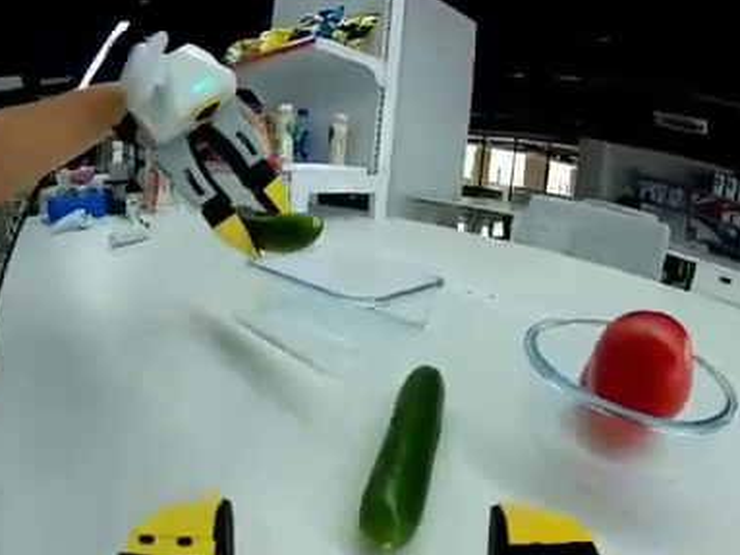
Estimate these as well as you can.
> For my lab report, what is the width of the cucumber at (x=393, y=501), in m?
The width across the cucumber at (x=393, y=501) works out to 0.028 m.
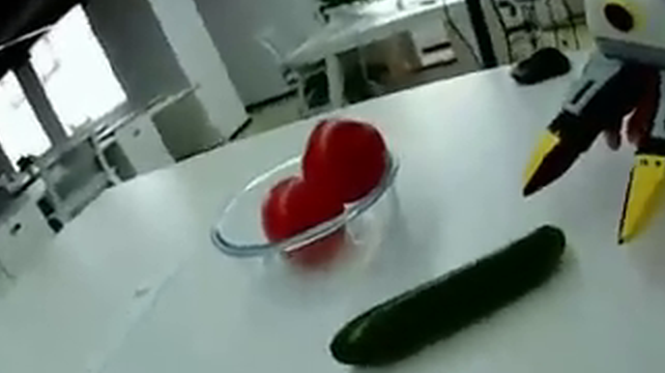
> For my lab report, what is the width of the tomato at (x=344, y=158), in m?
The width across the tomato at (x=344, y=158) works out to 0.063 m.
